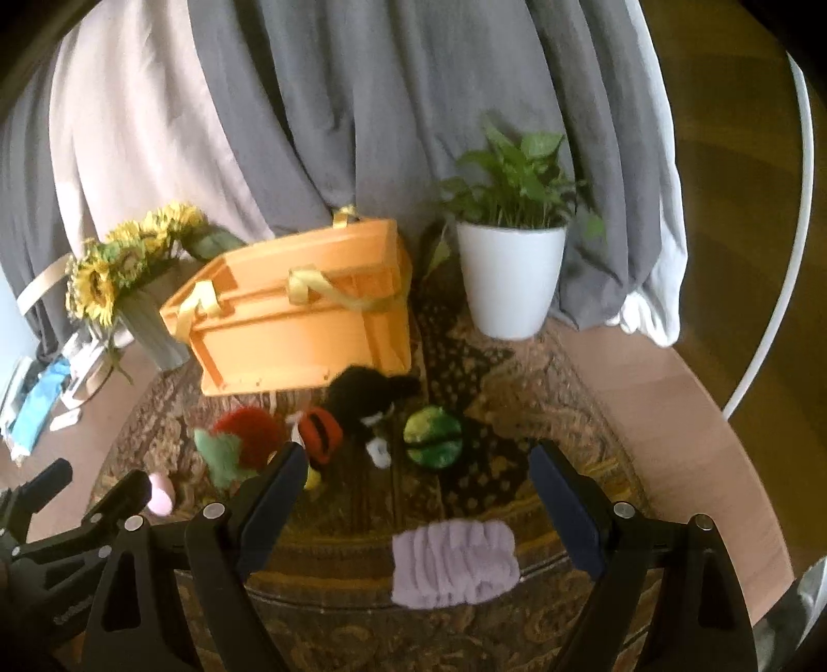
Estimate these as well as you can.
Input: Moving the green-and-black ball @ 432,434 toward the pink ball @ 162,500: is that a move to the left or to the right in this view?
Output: Left.
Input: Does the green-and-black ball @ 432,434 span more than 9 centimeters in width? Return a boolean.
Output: False
